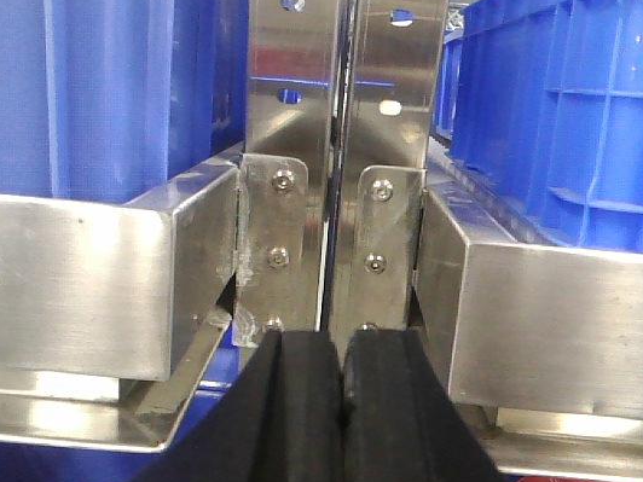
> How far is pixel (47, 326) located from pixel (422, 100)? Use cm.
21.3
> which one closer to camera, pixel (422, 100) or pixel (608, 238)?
pixel (608, 238)
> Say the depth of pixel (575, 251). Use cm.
23.7
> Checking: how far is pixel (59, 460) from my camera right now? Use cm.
86.6
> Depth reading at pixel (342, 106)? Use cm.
33.5
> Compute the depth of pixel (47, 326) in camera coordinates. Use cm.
23.3
